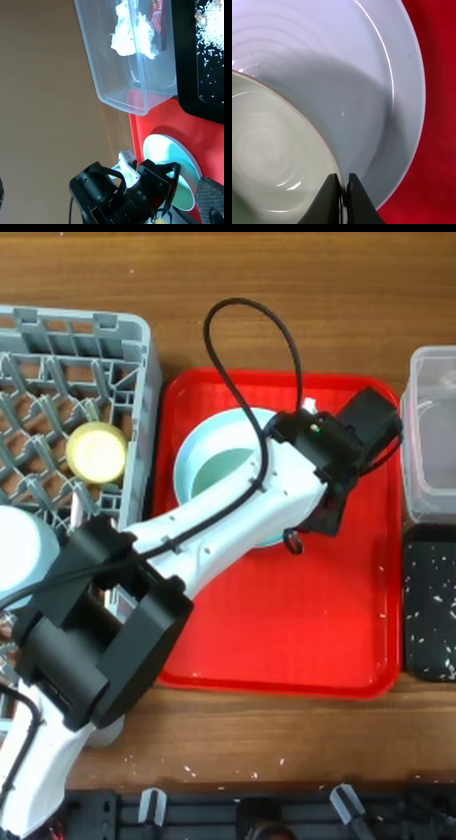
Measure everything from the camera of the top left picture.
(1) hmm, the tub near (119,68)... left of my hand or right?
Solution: Right.
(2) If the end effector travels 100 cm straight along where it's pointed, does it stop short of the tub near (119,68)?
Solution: No.
